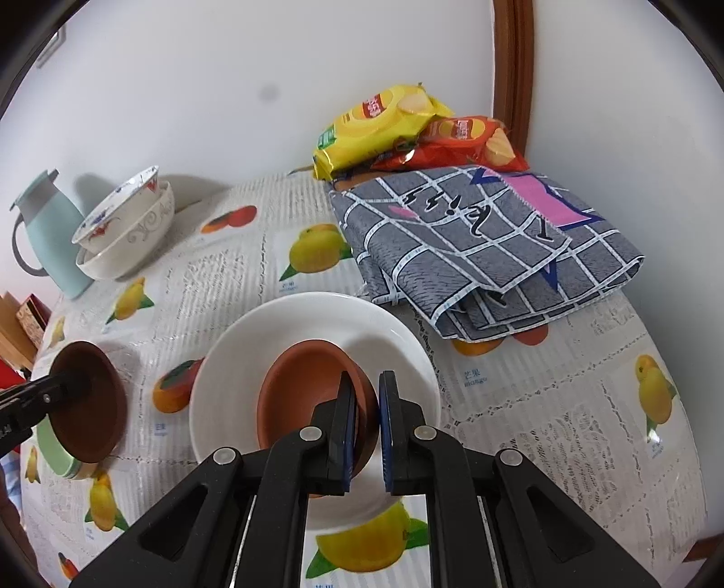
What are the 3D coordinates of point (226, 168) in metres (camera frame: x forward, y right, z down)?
(0.383, -0.237, -0.236)

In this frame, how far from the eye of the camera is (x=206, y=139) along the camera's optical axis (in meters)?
0.333

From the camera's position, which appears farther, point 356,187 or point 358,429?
point 356,187

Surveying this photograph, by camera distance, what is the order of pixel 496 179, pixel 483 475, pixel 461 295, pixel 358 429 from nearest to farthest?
pixel 483 475 → pixel 358 429 → pixel 461 295 → pixel 496 179

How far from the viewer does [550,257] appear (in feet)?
0.615

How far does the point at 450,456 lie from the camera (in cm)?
6.5

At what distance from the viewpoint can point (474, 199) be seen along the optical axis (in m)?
0.232

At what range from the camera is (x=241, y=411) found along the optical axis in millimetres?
135

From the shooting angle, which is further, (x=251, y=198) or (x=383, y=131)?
(x=251, y=198)

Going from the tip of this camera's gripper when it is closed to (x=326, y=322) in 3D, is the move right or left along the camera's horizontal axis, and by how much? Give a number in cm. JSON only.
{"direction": "left", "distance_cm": 2.4}

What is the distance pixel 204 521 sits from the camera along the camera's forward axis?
0.129 ft

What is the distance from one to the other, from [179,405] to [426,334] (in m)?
0.199

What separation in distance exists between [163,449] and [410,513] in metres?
0.184

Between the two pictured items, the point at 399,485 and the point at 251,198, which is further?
the point at 251,198

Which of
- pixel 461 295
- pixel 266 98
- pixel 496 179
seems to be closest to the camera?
pixel 461 295

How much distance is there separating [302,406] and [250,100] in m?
0.437

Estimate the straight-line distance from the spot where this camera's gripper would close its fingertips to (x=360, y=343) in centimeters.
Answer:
2.8

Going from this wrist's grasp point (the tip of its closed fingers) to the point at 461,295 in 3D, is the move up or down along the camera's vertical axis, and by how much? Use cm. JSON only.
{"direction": "up", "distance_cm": 4.3}

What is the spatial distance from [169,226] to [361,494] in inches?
15.98

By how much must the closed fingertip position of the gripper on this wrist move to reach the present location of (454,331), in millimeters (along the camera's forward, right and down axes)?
(32, 51, -23)

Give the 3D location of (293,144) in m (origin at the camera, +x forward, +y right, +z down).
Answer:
(0.390, -0.122, -0.269)

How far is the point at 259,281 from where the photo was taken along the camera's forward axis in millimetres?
248

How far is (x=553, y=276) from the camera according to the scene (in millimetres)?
192

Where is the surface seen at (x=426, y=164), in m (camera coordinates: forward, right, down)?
(0.312, 0.073, -0.180)

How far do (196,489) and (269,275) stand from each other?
0.223 metres

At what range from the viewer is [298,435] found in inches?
2.91

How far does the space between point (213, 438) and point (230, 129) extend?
1.437ft
